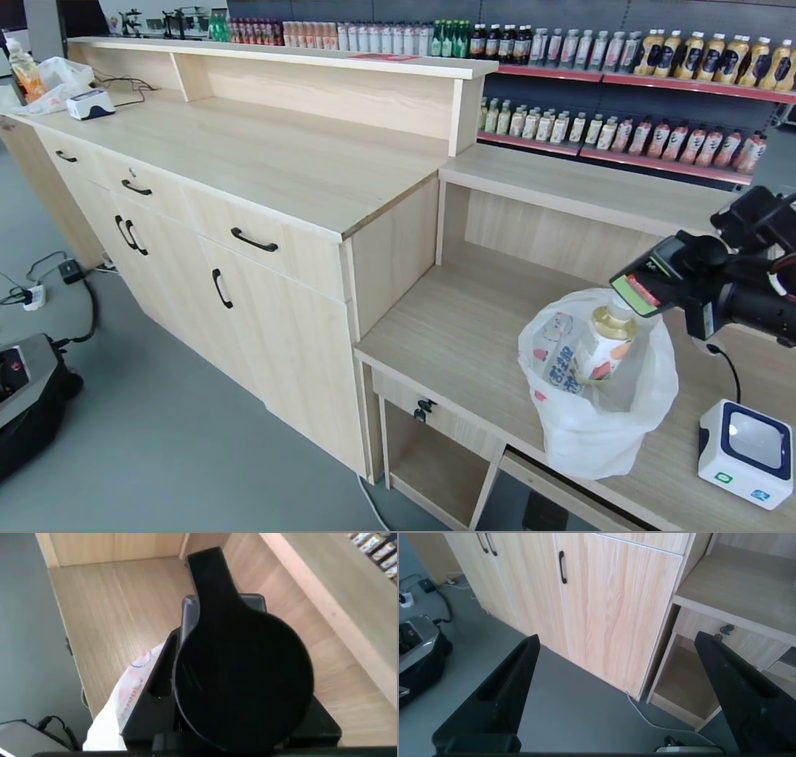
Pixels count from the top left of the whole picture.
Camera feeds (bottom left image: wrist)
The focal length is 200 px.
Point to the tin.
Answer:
[241, 676]

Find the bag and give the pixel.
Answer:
(127, 698)

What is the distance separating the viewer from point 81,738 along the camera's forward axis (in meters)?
0.864

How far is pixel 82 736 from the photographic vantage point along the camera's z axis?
0.867m

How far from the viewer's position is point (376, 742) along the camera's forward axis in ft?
1.190

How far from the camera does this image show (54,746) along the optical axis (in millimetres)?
724

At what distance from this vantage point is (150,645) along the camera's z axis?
1.412ft
